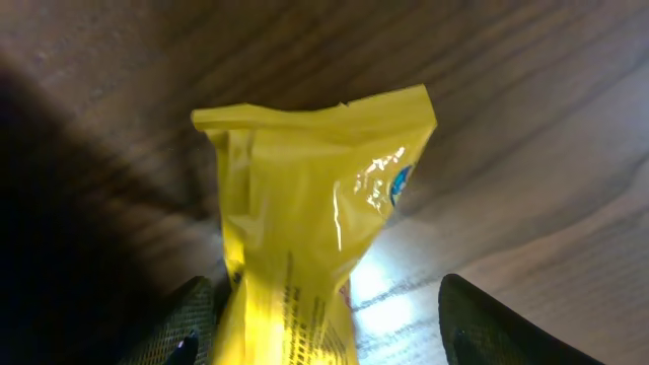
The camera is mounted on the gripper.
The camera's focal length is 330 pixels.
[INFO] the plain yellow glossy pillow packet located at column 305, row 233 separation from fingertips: 2.5 cm
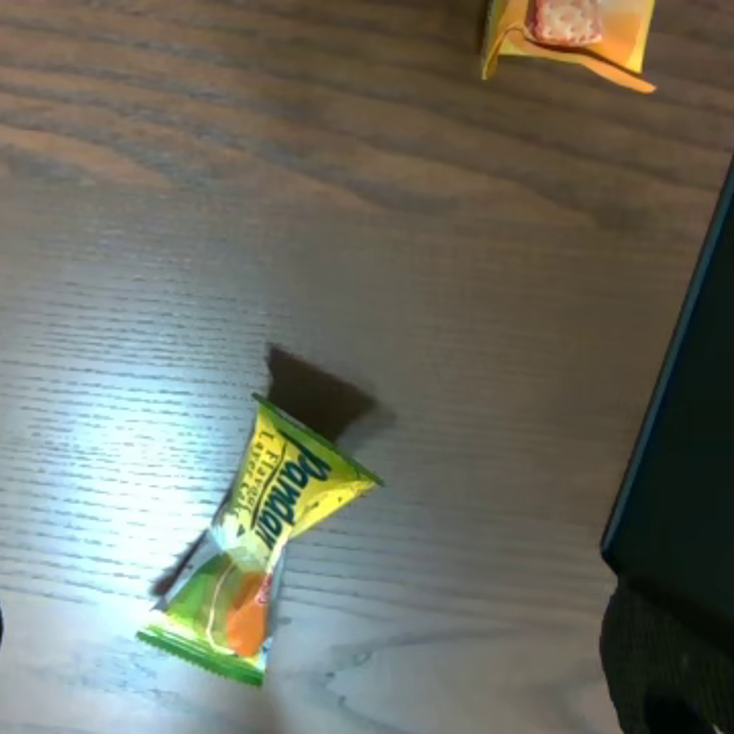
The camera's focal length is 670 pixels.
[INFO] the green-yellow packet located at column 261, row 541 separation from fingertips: 15.5 cm
